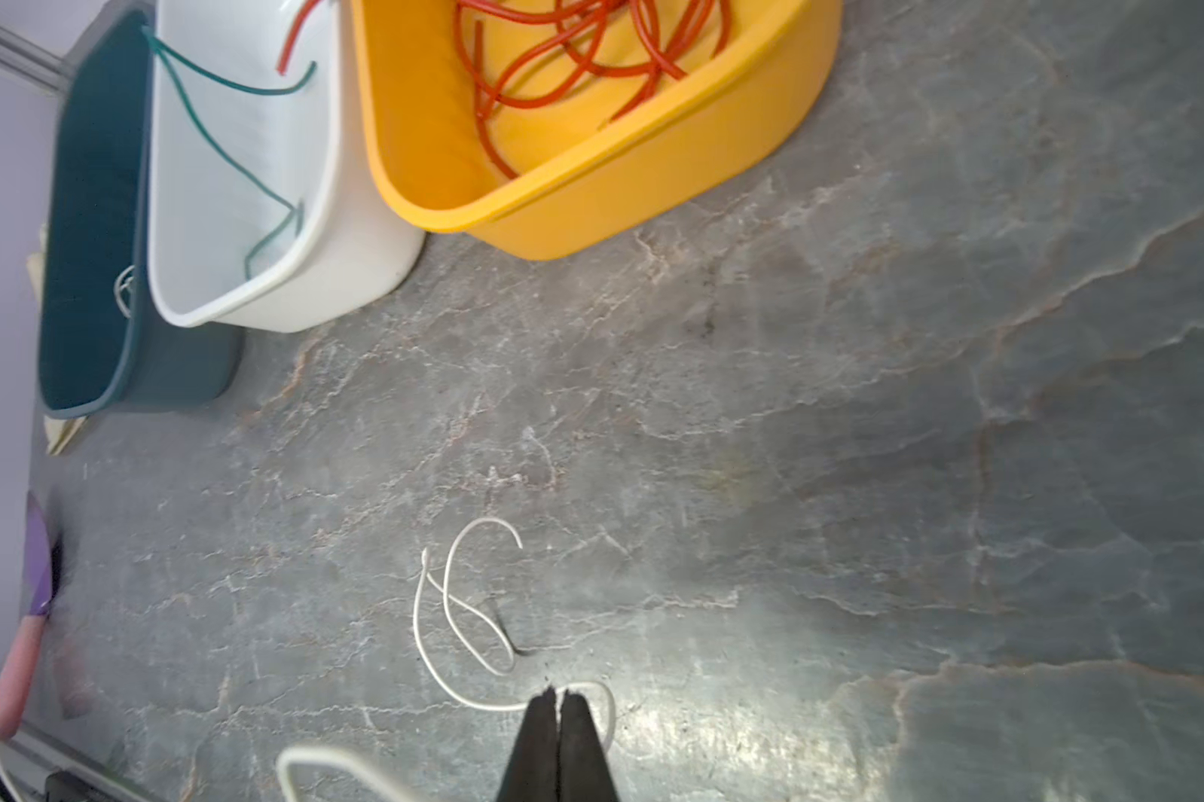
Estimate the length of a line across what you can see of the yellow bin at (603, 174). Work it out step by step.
Real size ≈ 14.7 cm
Opposite edges: (365, 129), (792, 129)
Size in the image = 792 - 365 = 427 px
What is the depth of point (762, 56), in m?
0.120
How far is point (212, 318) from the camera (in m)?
0.247
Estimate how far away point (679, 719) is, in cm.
17.8
